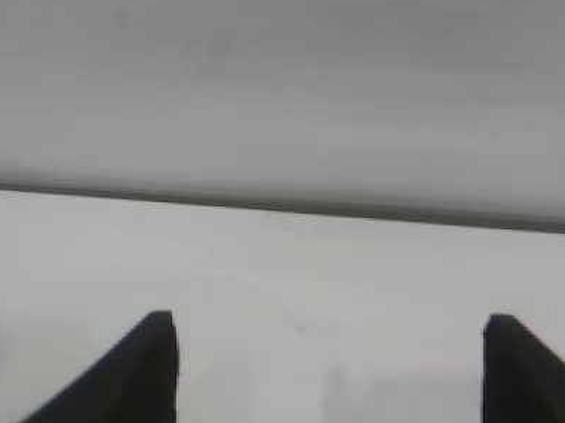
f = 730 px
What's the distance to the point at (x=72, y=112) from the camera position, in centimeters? 41.6
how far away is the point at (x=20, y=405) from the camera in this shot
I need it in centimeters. 35.8
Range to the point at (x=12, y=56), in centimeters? 39.1
